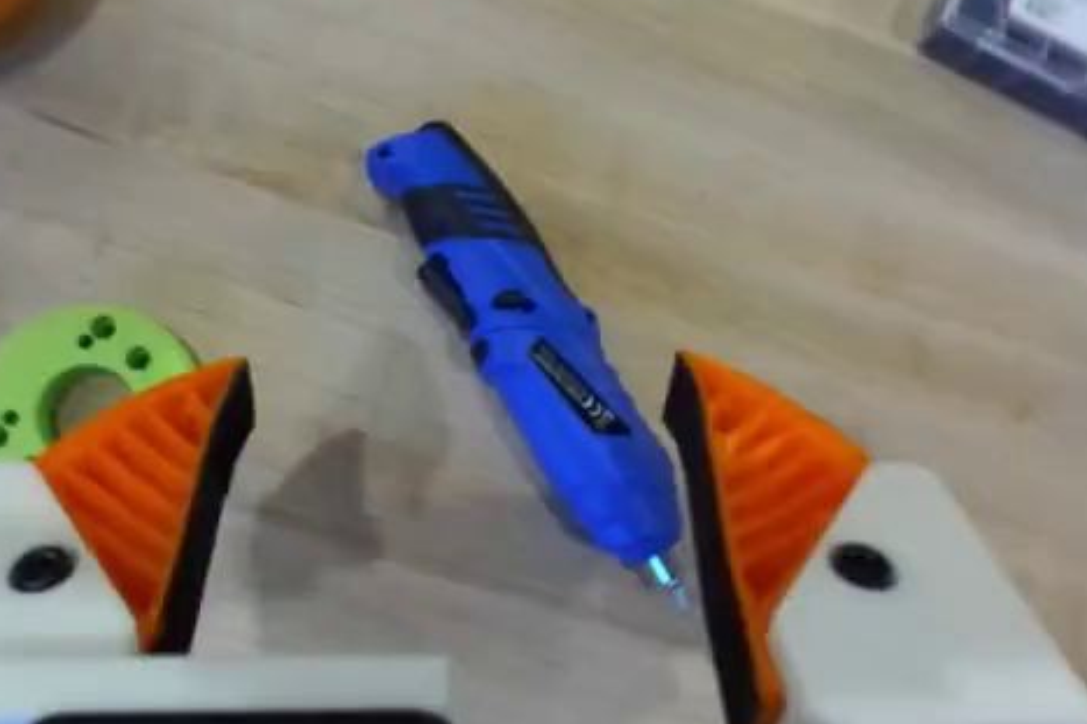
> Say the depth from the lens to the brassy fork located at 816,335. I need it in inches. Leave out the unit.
not in the image
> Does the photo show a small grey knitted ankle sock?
no
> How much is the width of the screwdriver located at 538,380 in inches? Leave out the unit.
2.1
